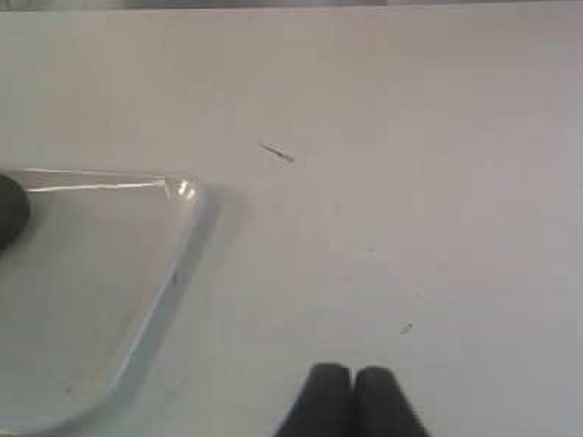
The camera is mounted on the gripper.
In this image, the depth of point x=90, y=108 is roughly 56.3 centimetres.
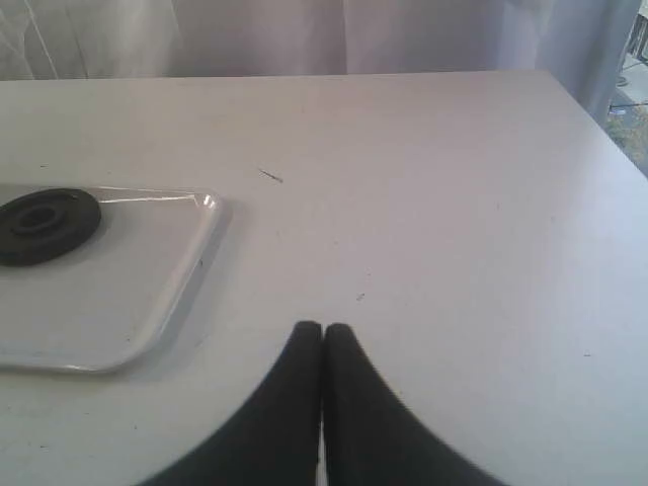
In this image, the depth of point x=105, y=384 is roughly 30.8 centimetres.
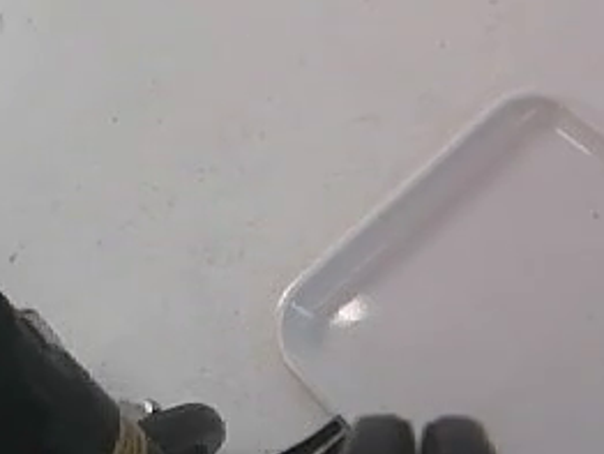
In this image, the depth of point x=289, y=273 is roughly 56.8 centimetres.
